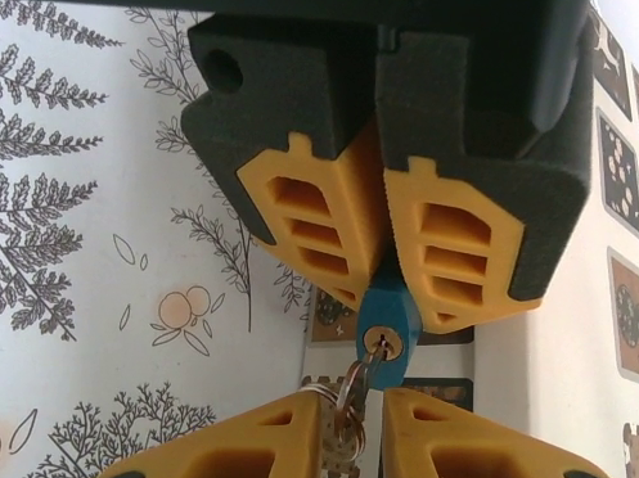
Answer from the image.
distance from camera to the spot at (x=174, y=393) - 0.142m
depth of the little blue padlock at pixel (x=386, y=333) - 0.099m
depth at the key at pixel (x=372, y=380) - 0.103m
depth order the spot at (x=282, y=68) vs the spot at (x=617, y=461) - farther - the spot at (x=617, y=461)
